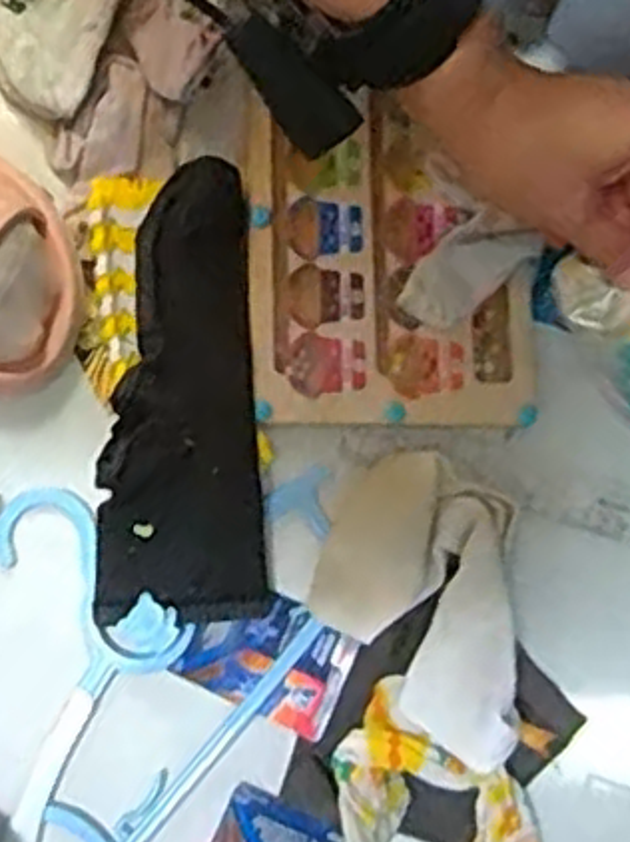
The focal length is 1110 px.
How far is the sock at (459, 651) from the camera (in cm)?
53.3
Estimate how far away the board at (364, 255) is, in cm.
56.9
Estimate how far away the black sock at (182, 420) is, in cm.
55.1
